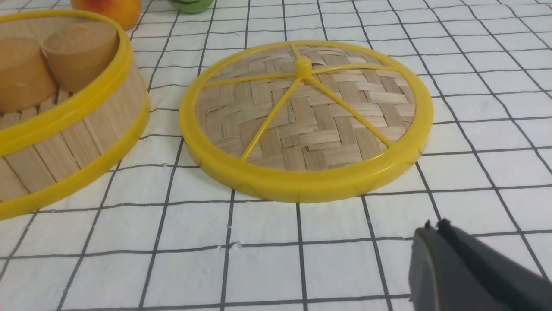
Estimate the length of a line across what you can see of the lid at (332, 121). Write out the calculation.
Physical span ≈ 21.1 cm
Edge pixels: (179, 121), (432, 121)
Span in the image = 432 − 179 = 253 px
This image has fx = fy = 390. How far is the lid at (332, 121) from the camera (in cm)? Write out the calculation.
Distance = focal length × physical span / span in the image = 390 × 21.1 / 253 = 32.5 cm
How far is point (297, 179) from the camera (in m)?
0.279
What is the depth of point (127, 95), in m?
0.328
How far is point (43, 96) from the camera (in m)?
0.351
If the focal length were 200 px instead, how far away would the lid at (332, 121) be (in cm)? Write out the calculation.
Distance = focal length × physical span / span in the image = 200 × 21.1 / 253 = 16.7 cm
